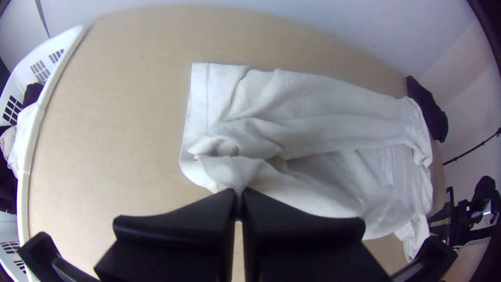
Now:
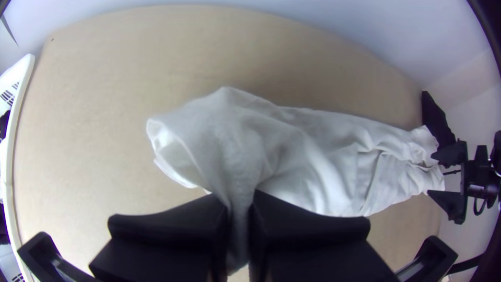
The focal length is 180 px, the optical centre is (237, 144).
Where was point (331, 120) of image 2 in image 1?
[316, 72]
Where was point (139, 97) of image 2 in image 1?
[185, 48]
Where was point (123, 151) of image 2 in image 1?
[172, 73]
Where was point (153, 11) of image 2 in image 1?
[188, 8]
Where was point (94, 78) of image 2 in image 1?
[148, 38]
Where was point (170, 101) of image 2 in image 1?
[207, 50]
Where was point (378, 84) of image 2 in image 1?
[357, 62]
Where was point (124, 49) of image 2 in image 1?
[171, 25]
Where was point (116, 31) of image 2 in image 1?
[162, 16]
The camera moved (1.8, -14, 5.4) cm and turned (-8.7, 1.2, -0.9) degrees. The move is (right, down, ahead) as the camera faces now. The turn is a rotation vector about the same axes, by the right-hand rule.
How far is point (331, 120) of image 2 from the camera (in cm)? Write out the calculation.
Match in image 1: (316, 72)
Lens distortion: too large to triangulate
Estimated depth ≈ 21.4 cm
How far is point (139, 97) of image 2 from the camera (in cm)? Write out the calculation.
Match in image 1: (185, 48)
Lens distortion: too large to triangulate
Estimated depth ≈ 16.5 cm
